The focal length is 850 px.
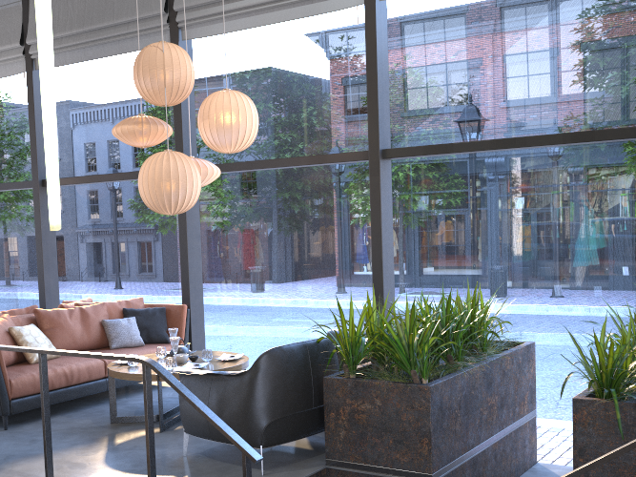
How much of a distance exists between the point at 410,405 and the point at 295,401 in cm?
72

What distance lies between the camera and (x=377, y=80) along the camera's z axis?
6839 mm

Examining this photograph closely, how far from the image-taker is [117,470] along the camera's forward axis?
5052 millimetres

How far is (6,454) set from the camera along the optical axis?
5.49 meters

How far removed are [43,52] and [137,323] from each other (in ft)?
17.5

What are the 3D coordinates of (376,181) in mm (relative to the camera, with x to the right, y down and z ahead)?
(466, -454, 6871)

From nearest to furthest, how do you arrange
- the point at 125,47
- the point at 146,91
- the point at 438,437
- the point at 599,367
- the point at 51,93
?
the point at 51,93 → the point at 599,367 → the point at 438,437 → the point at 146,91 → the point at 125,47

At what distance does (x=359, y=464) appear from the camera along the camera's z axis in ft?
16.2

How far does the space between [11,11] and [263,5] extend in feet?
11.0

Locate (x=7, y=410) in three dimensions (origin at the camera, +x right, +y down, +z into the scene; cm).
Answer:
(-232, 128, 617)

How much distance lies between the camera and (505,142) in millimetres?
6348

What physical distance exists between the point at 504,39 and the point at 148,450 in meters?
21.9

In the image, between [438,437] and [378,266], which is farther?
[378,266]

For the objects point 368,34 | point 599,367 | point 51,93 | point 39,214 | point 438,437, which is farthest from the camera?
point 39,214

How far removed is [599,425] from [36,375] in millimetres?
4200

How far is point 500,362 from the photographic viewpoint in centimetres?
560

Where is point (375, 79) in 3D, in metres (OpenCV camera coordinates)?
(0.45, -1.26, 6.85)

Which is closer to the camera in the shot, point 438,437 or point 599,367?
point 599,367

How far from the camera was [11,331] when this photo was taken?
675 centimetres

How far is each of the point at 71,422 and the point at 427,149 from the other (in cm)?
348

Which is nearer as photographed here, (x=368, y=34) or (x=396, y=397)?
(x=396, y=397)

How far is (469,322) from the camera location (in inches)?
226

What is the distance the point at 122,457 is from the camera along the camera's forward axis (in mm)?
5351
